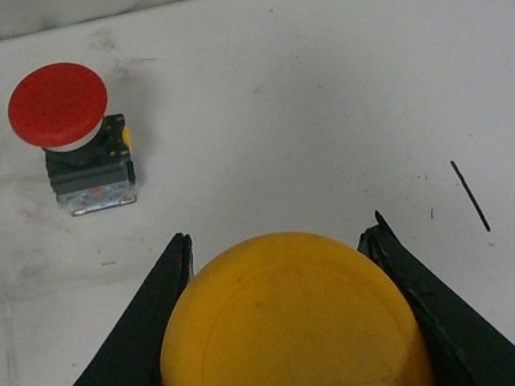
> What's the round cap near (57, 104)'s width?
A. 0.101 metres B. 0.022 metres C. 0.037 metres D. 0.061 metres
C
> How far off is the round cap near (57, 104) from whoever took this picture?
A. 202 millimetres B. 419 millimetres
A
